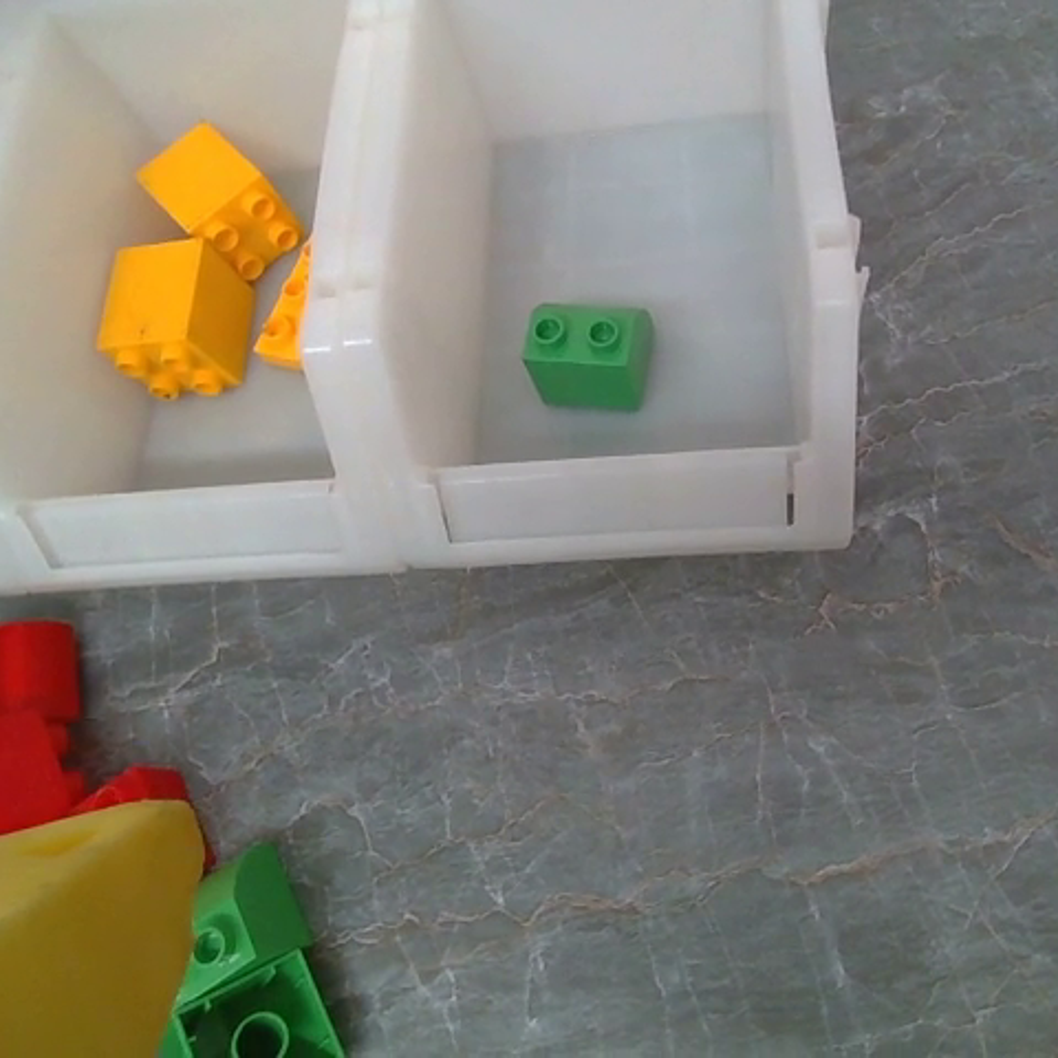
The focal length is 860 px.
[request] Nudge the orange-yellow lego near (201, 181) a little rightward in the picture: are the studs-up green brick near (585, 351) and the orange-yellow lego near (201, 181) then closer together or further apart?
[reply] closer together
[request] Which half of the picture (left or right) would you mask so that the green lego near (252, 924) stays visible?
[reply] right
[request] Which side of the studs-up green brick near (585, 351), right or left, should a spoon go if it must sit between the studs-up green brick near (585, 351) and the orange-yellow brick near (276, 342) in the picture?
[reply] left
